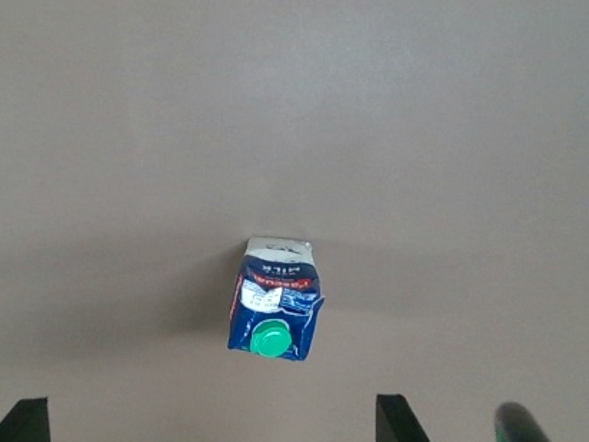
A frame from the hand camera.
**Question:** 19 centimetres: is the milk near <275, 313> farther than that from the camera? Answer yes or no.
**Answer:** yes

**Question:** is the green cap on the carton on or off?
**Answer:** The green cap is on.

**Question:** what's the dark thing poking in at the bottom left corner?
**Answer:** a gripper finger tip

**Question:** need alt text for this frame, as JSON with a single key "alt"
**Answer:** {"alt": "A small blue and white carton with a green cap on a plain greyish-beige surface, with dark gripper tips at the bottom edge"}

